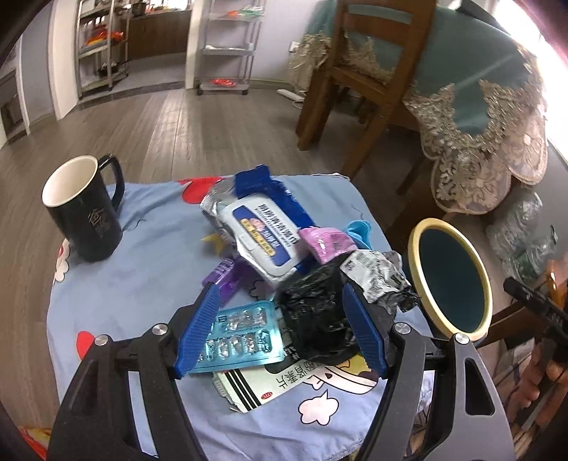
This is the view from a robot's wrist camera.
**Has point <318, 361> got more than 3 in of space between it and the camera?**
Yes

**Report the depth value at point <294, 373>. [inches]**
Depth: 7.0 in.

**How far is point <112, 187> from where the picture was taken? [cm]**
Around 26.1 cm.

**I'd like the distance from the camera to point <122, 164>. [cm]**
Maybe 65.1 cm.

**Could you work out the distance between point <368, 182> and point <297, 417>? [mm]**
Estimated: 901 mm.

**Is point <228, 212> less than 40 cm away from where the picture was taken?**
Yes

